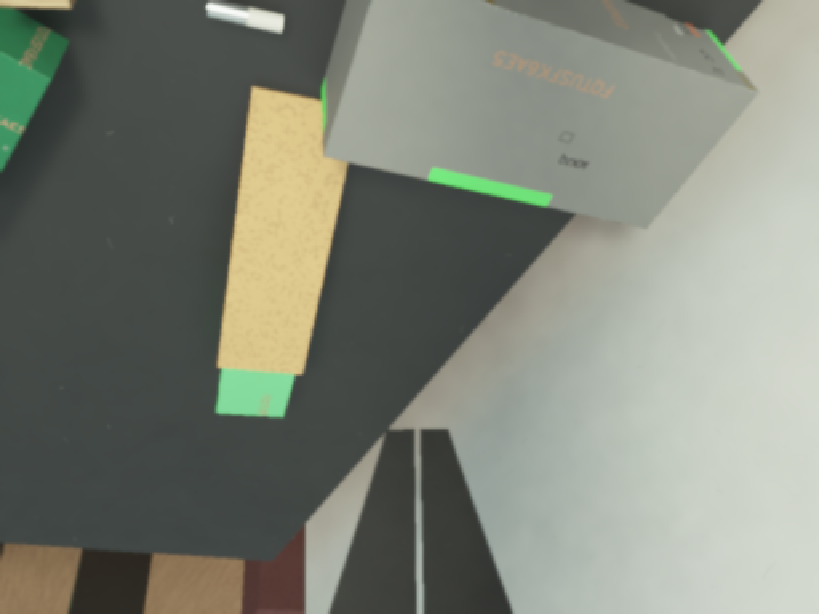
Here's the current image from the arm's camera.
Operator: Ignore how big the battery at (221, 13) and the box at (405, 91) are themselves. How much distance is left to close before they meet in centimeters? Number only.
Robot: 3.4
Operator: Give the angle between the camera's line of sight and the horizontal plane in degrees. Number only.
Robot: 40
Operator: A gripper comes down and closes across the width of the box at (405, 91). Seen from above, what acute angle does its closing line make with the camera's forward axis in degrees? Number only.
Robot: 20
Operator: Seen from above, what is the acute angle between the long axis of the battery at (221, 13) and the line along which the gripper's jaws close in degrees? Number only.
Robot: 17
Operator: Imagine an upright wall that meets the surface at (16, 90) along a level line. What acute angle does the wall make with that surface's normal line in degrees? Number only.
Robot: 0
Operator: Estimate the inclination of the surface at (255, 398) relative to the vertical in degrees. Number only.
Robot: 90
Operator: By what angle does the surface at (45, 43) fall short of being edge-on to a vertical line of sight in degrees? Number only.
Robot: 0
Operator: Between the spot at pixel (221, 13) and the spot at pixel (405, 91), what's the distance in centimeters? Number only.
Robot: 12.3
